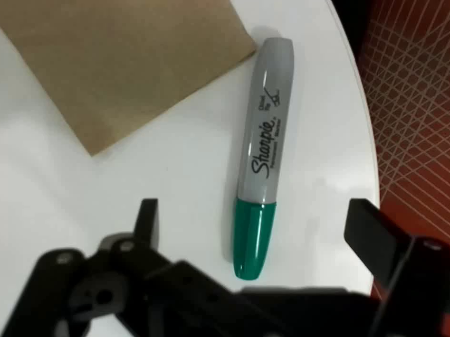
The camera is twenty centimetres above the tabletop.
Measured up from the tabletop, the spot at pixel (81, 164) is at zero centimetres.
